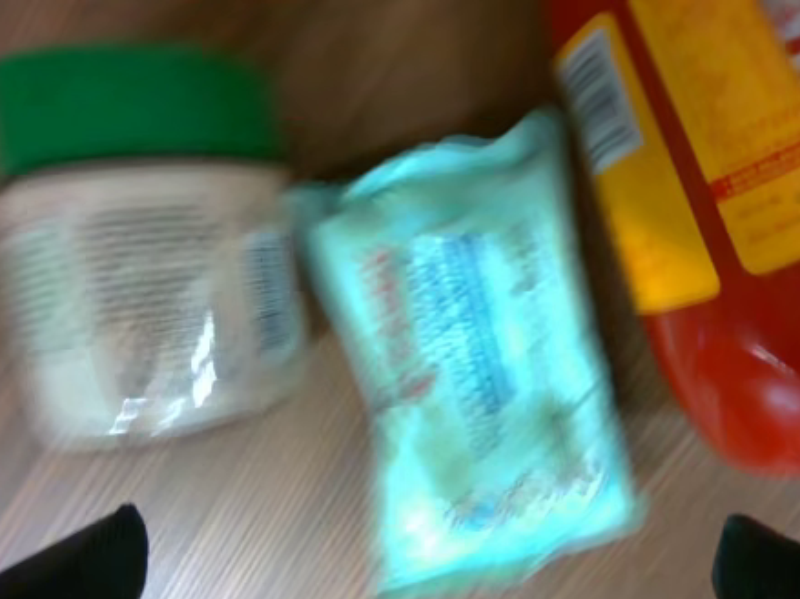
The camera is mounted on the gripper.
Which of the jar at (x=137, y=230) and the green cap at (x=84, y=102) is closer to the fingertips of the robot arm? the jar
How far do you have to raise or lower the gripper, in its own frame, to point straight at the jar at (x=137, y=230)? up by 1.5 inches
